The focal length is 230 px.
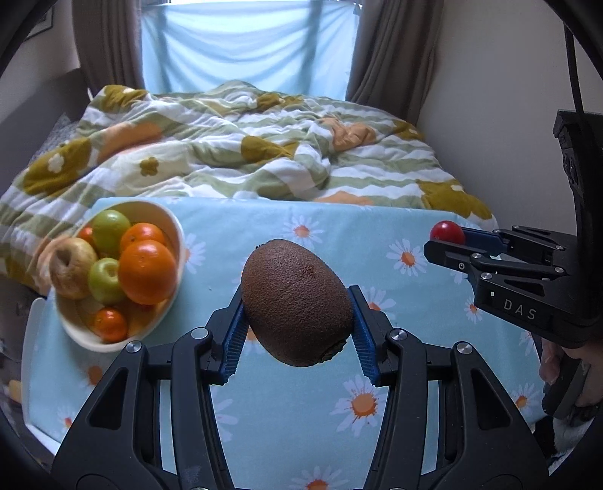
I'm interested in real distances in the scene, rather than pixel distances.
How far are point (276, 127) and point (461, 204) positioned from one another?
69.6 centimetres

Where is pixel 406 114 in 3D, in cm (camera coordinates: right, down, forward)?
(65.6, -71.5, 119.8)

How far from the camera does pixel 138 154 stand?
22.77 inches

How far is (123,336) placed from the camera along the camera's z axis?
0.161m

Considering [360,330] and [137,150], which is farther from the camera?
[137,150]

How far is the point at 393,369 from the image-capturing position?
6.3 cm

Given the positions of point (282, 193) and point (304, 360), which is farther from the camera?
point (282, 193)

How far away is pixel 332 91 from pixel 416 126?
1.873ft

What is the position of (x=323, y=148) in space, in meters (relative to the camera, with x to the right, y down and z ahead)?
(0.073, -0.257, 0.699)

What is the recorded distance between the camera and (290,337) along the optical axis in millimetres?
87

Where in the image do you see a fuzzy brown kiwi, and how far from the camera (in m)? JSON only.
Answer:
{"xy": [298, 305], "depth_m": 0.090}

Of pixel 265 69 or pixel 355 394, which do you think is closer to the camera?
pixel 355 394

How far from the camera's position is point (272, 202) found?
12.86 inches

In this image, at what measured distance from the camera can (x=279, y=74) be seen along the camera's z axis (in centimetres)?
118.2

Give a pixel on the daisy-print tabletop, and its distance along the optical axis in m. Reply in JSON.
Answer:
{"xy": [302, 422], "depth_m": 0.158}

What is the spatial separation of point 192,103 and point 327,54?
88.7 centimetres

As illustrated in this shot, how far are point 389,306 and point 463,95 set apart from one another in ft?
3.526

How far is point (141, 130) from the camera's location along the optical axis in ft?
2.060

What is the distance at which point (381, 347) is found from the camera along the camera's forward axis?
0.235 feet
